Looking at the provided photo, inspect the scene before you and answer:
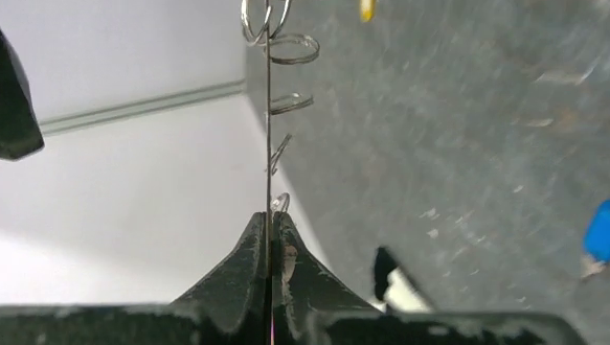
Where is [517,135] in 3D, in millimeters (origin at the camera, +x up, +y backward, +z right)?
(29, -362, 165)

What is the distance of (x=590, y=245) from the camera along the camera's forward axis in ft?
1.056

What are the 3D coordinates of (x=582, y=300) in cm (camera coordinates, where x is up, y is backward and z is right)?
(-9.5, -34.8, 20.5)

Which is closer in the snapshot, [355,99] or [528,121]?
[528,121]

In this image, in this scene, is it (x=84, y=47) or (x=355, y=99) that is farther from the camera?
(x=84, y=47)

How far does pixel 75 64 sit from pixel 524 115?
841 mm

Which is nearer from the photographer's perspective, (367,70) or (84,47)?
(367,70)

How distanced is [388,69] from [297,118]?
31.6 centimetres

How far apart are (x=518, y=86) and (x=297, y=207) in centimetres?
61.2

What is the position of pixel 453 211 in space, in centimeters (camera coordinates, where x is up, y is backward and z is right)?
(-3.9, -46.0, 14.7)

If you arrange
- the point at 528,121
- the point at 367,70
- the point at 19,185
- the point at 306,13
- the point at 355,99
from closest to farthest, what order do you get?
the point at 528,121 < the point at 367,70 < the point at 355,99 < the point at 306,13 < the point at 19,185

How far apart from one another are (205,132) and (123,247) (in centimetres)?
31.9

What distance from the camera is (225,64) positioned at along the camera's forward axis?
1.038m

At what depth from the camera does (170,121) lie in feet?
3.390

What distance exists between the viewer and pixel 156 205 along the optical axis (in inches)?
35.88

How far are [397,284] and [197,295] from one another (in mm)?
524

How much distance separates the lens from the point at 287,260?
10.3cm

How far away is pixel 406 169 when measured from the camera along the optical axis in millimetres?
517

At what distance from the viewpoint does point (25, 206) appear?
0.871 m

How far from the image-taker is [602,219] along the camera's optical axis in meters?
0.311

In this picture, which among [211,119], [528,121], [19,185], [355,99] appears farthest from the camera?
[211,119]

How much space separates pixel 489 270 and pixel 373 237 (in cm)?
22.0

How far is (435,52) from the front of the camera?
423 millimetres
